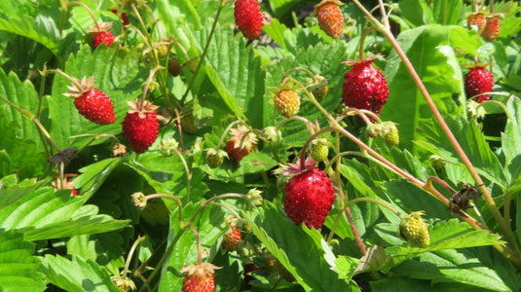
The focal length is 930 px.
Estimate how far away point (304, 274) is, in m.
0.26
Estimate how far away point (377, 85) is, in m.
0.28
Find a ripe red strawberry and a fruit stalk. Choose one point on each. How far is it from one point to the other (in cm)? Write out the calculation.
Ripe red strawberry: at (308, 195), depth ≈ 25.0 cm
Fruit stalk: at (436, 116), depth ≈ 26.4 cm
Difference in the image plane ≈ 4.3 cm
Depth difference = 26.4 - 25.0 = 1.4 cm
Distance = √(difference in the image plane² + depth difference²) = √(4.3² + 1.4²) = 4.5 cm
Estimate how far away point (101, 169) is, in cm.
29.1
